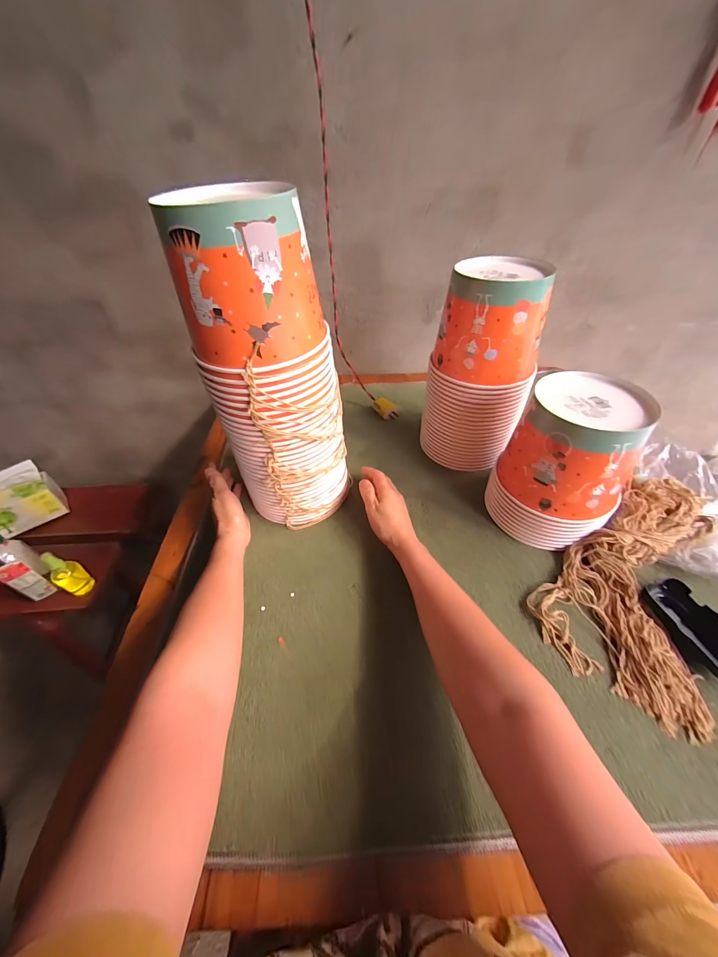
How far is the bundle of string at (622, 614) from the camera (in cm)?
43.3
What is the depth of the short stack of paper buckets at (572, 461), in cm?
46.4
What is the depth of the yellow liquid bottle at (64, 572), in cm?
67.3
